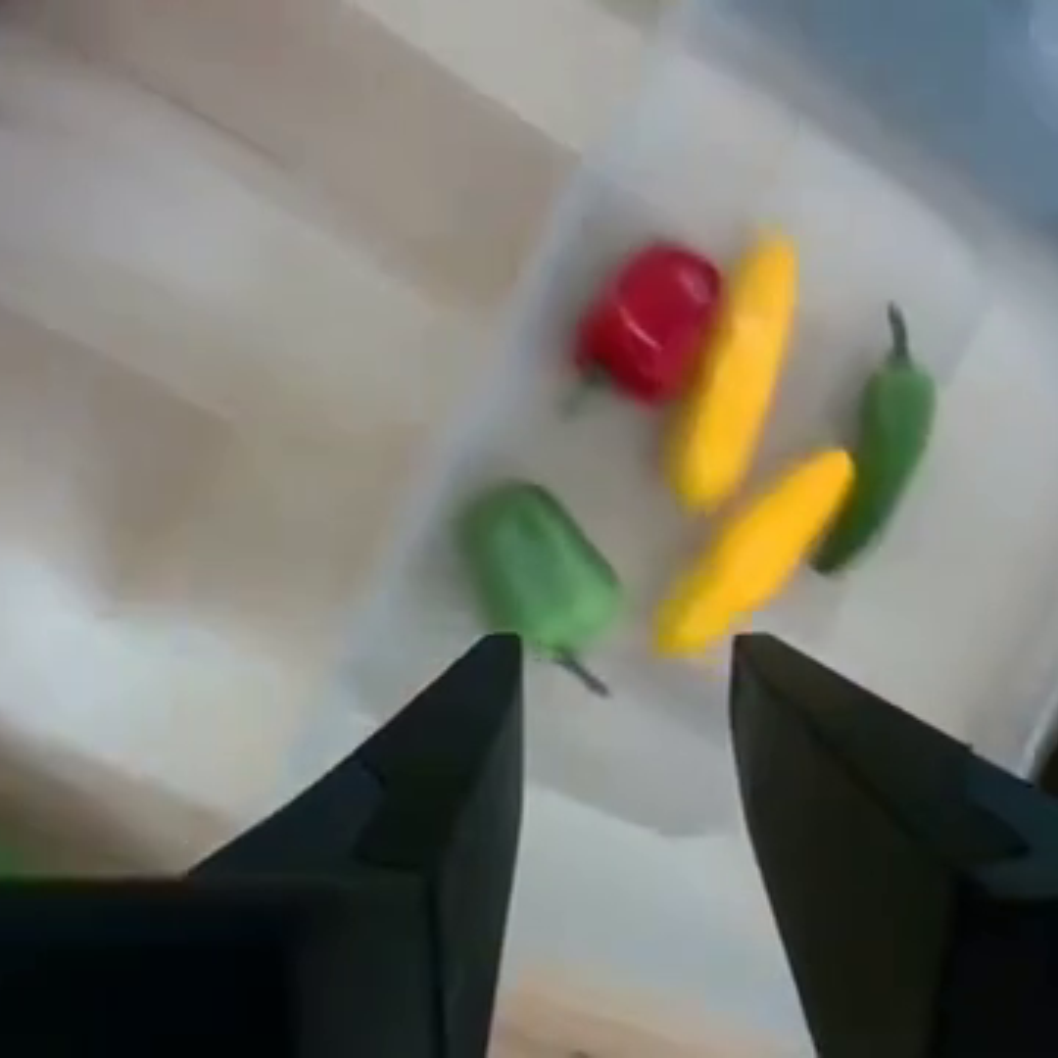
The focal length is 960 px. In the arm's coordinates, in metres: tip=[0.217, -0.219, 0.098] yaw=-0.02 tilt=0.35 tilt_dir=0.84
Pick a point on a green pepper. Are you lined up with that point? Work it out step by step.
Green pepper: at (542, 571)
Spot straight below the gripper: (512, 572)
Error right in the picture ≈ 0.005 m
Error up in the picture ≈ 0.000 m
Picture right, in the arm's axes = (cos(yaw), sin(yaw)) = (cos(-0.02), sin(-0.02)) = (1.000, -0.020)
Picture up, in the arm's axes = (-sin(yaw), cos(yaw)) = (0.020, 1.000)
Move = error right × picture right + error up × picture up = 0.005 × (1.000, -0.020) + 0.000 × (0.020, 1.000) = (0.005, 0.000) m
New position = tip + move = (0.217, -0.219) + (0.005, 0.000) = (0.222, -0.219) m
Distance to move = √(0.005² + 0.000²) = 0.005 m
Lined up (within 0.02 m)? 0.005 < 0.02, so yes
